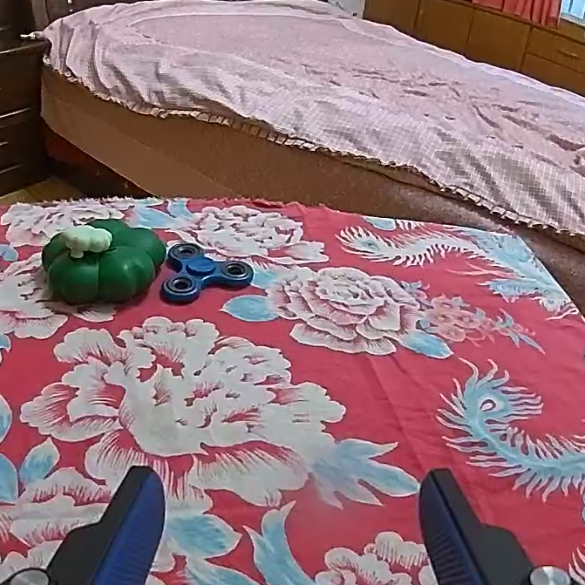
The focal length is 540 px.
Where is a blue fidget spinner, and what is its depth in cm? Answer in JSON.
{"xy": [195, 272], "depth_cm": 39.6}
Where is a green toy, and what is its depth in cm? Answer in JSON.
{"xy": [108, 261], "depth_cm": 36.1}
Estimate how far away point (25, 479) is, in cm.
24.7
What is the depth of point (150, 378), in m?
0.317
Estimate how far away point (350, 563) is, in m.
0.241
